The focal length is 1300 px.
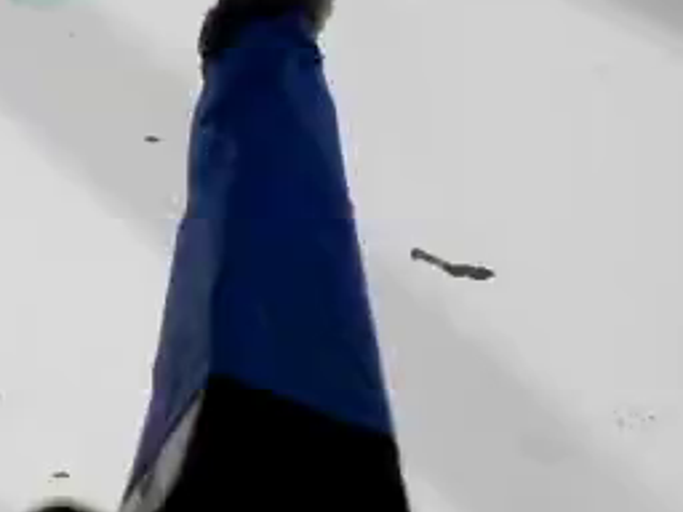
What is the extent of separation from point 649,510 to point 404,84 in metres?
0.079

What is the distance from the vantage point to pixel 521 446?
0.212m

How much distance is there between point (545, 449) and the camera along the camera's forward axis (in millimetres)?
210

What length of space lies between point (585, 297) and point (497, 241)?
1.4cm

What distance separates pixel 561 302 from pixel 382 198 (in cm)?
2.9

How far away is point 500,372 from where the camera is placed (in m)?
0.204

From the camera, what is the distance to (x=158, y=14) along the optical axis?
189 millimetres

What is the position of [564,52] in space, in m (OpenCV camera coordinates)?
(0.028, -0.026, 0.165)

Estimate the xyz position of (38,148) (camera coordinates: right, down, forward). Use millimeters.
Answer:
(-52, -18, 221)

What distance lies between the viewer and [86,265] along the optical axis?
237mm

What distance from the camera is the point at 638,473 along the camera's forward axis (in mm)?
206

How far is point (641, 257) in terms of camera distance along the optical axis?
0.593ft

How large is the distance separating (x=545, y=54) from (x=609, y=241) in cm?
2.9

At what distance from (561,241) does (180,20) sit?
0.205 ft

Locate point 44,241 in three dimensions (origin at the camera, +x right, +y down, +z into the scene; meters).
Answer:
(-0.055, -0.002, 0.238)

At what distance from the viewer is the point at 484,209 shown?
0.611ft

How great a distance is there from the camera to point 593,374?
19.7 centimetres
